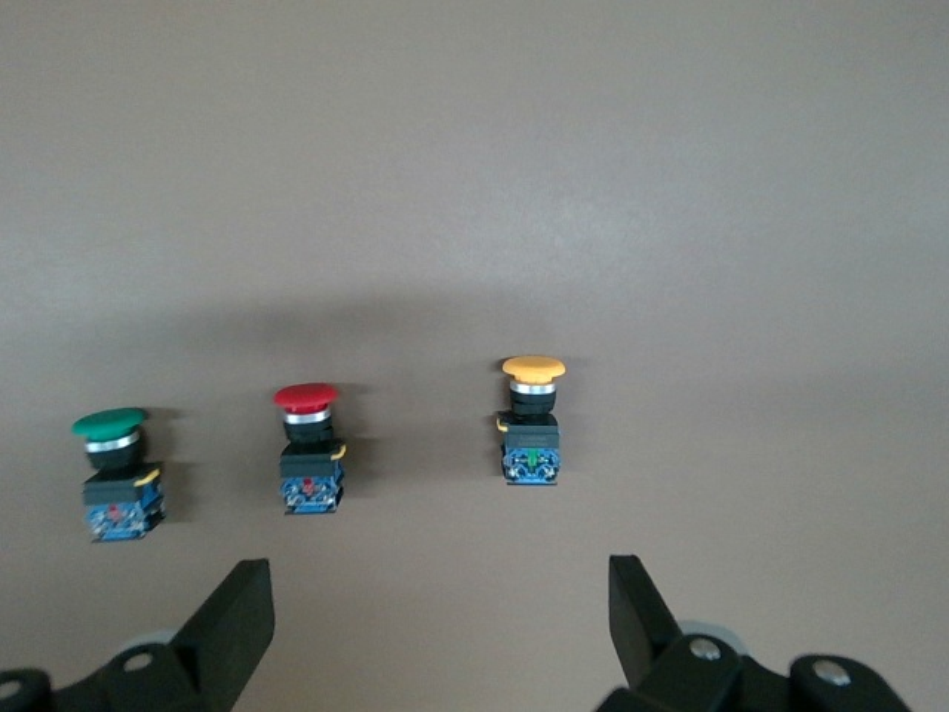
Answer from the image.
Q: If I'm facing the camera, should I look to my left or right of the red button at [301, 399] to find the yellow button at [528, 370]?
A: left
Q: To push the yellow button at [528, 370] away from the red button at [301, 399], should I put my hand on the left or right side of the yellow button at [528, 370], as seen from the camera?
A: left
